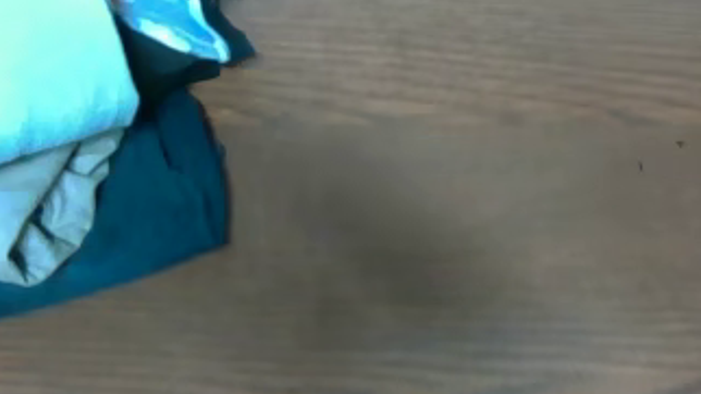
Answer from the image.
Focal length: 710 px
[request] Any idea how far the surface at (1, 9) is from the surface at (527, 355) (m)? Digits only.
[reply] 0.325
[request] Could you check if the surface at (527, 355) is closer to the camera than 0.8 m? (yes/no)
[reply] Yes.
[request] Which is at a greater distance from the camera, the surface at (506, 11) or the surface at (105, 46)?
[reply] surface at (506, 11)
[request] Which one is more distant from the lens: the surface at (260, 284) or the surface at (1, 9)?
[reply] surface at (260, 284)
[request] Estimate, in the real 3D scene, the distance from the surface at (75, 57) to the surface at (25, 157). (in m) Digits only.
[reply] 0.061
[request] What's the distance between the surface at (105, 46) and the surface at (506, 11) (m)? Digits only.
[reply] 0.293
[request] Depth to the surface at (25, 157), please. (in m) Digits only.
[reply] 0.386
[request] How far away does the surface at (75, 57) sit from the point where this was shot (m)? Digits only.
[reply] 0.369
